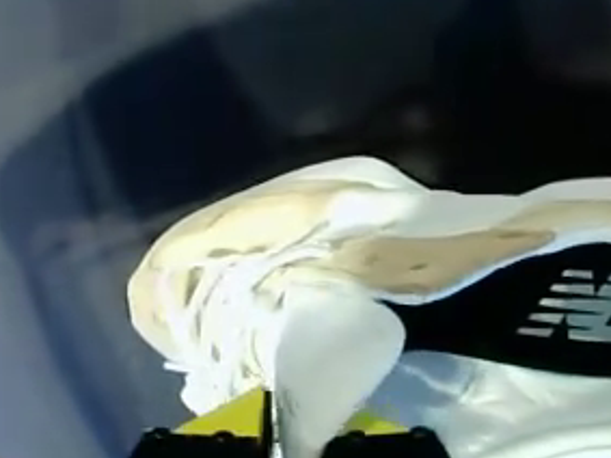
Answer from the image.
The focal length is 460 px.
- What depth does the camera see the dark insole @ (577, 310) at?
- 15.4 cm.
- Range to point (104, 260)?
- 31.2 cm.
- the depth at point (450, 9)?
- 19.0 cm.
